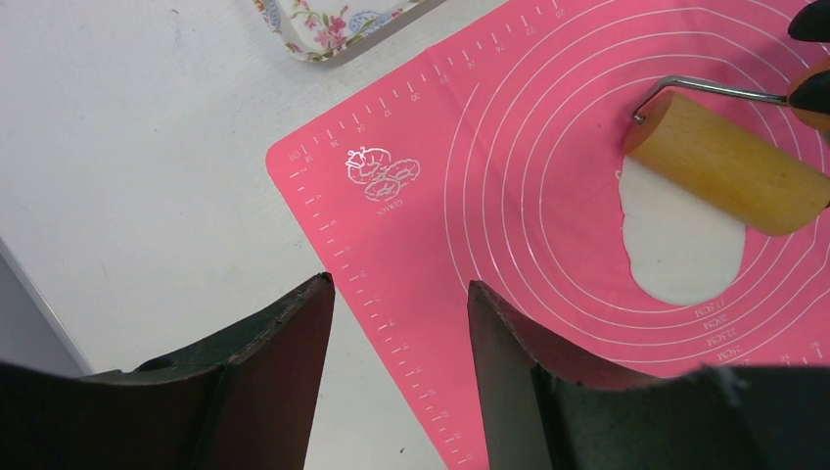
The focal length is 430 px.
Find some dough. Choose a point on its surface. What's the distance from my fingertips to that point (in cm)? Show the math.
Where the fingertips would meet: pixel (398, 288), depth ≈ 14.9 cm
Dough: pixel (684, 239), depth ≈ 26.3 cm
Forward = object depth - fingertip depth = 26.3 - 14.9 = 11.4 cm
Right of the fingertips ≈ 17.5 cm
Down from the fingertips ≈ -1.7 cm
Straight-line distance = sqrt(forward^2 + right^2 + down^2) = sqrt(11.4^2 + 17.5^2 + (-1.7)^2) = 21.0 cm
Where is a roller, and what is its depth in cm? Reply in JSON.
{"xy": [684, 141], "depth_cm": 21.5}
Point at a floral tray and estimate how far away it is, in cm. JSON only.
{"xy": [318, 24], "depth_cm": 25.3}
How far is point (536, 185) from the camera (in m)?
0.265
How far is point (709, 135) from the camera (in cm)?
21.3
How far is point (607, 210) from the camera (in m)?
0.265
